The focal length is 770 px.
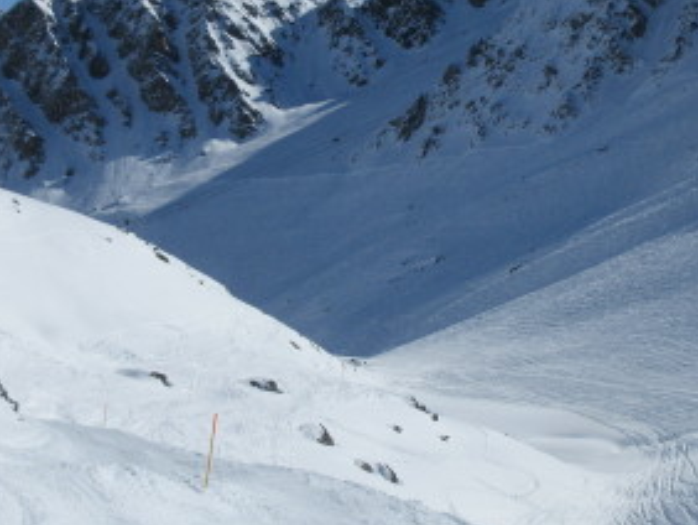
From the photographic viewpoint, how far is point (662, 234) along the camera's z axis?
34.1 meters

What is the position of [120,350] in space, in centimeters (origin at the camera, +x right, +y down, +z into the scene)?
(-570, 220, 1957)

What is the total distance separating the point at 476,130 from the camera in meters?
70.2

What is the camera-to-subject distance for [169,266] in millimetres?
27323

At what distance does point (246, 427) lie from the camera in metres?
14.9

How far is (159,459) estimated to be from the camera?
36.6ft

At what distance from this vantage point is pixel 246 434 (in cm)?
1442

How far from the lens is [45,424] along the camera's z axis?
1182cm

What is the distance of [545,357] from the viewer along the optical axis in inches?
1089

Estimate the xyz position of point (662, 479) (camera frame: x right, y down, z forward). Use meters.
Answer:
(7.04, 4.84, 16.86)

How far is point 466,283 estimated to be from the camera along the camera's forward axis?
4102 cm
